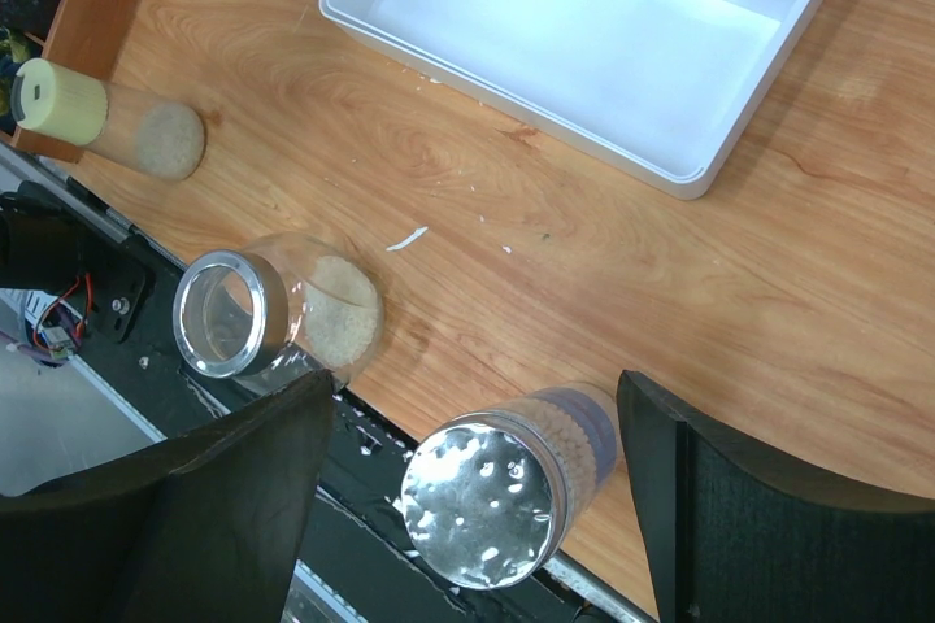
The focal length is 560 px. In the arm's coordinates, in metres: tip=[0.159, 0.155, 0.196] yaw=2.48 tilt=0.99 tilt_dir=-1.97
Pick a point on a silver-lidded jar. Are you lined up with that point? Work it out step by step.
Silver-lidded jar: at (507, 473)
Spot straight below the gripper: (604, 366)
Error right in the image ≈ -0.004 m
Error up in the image ≈ -0.032 m
Image right, in the arm's axes = (cos(yaw), sin(yaw)) = (cos(2.48), sin(2.48)) = (-0.789, 0.614)
Image up, in the arm's axes = (-sin(yaw), cos(yaw)) = (-0.614, -0.789)
Move = error right * image right + error up * image up = -0.004 * (-0.789, 0.614) + (-0.032) * (-0.614, -0.789) = (0.023, 0.023) m
Goal = tip + move = (0.159, 0.155) + (0.023, 0.023) = (0.182, 0.178) m
Length of the move = sqrt(0.023^2 + 0.023^2) = 0.033 m
Lined up (within 0.02 m)? 0.033 >= 0.02, so no
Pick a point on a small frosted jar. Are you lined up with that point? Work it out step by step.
Small frosted jar: at (131, 126)
Spot straight below the gripper: (604, 366)
Error right in the image ≈ -0.325 m
Error up in the image ≈ 0.167 m
Image right, in the arm's axes = (cos(yaw), sin(yaw)) = (cos(2.48), sin(2.48)) = (-0.789, 0.614)
Image up, in the arm's axes = (-sin(yaw), cos(yaw)) = (-0.614, -0.789)
Move = error right * image right + error up * image up = -0.325 * (-0.789, 0.614) + 0.167 * (-0.614, -0.789) = (0.154, -0.331) m
Goal = tip + move = (0.159, 0.155) + (0.154, -0.331) = (0.313, -0.176) m
Length of the move = sqrt(0.154^2 + (-0.331)^2) = 0.365 m
Lined up (within 0.02 m)? 0.365 >= 0.02, so no
